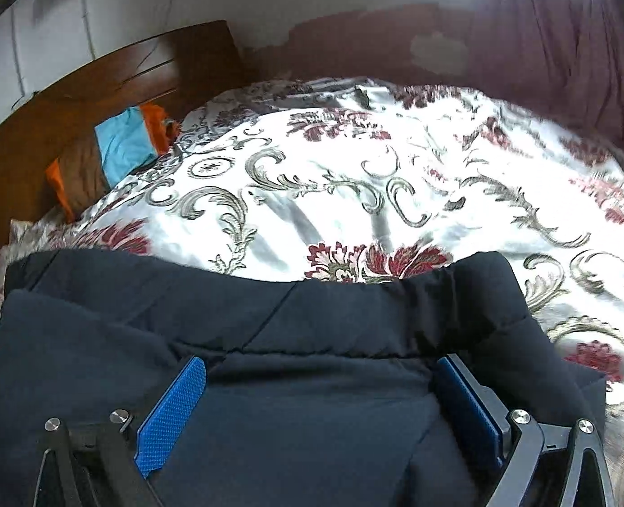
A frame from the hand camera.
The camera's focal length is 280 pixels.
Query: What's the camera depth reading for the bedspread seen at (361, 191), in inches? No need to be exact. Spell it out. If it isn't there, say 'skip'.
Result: Twelve inches
